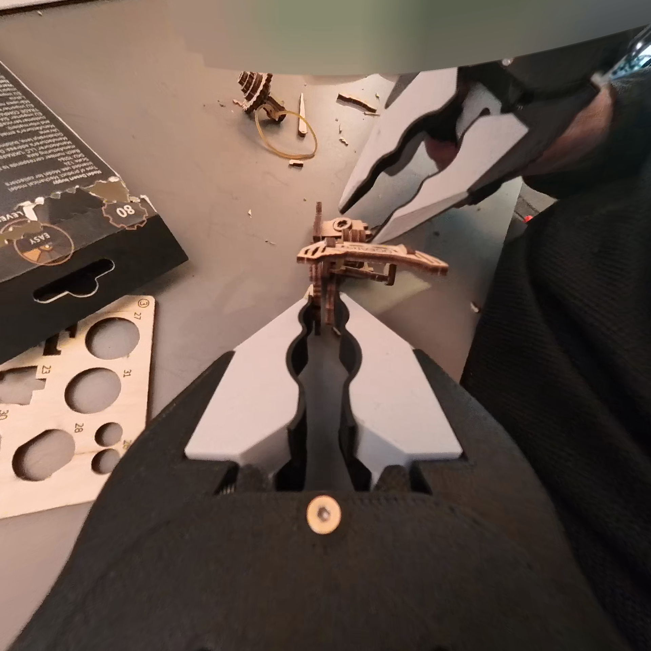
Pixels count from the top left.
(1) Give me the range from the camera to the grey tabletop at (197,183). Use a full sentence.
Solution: Looking through the camera, the grey tabletop at (197,183) is about 7.1 inches away.
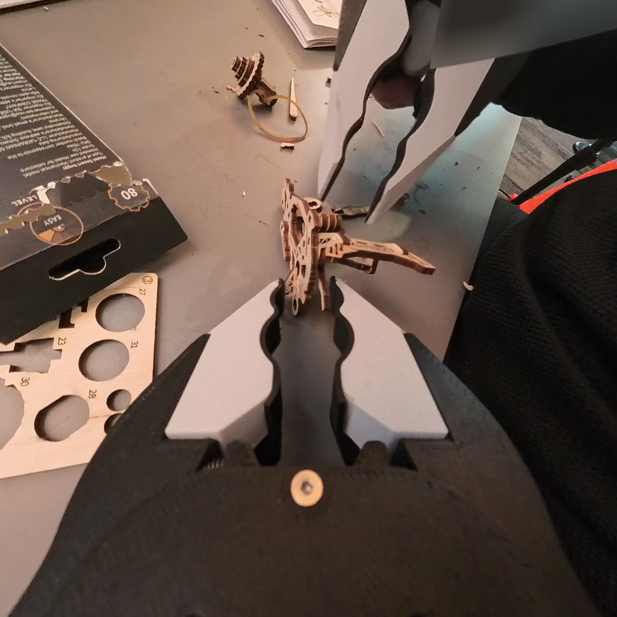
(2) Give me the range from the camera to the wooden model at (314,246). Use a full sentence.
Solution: Looking through the camera, the wooden model at (314,246) is about 5.2 inches away.
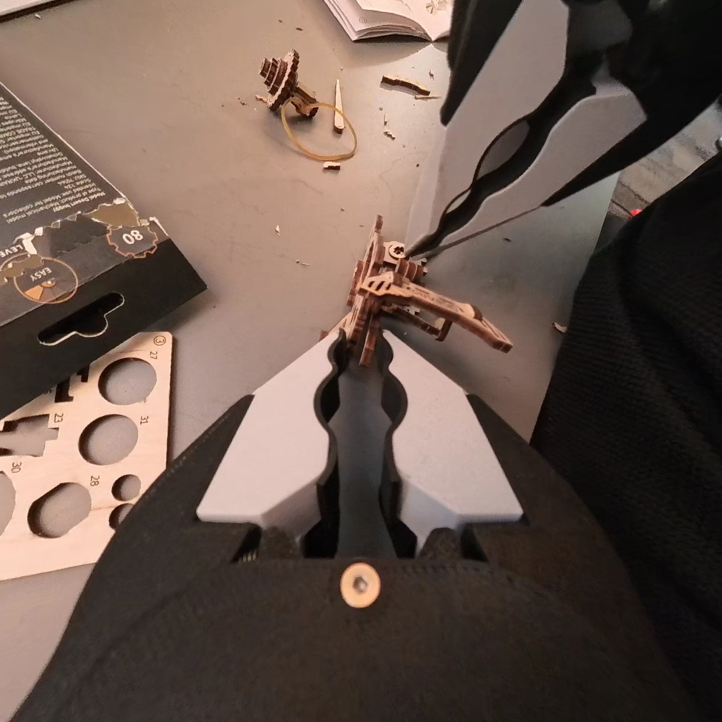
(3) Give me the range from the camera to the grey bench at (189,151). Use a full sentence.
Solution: Looking through the camera, the grey bench at (189,151) is about 7.5 inches away.
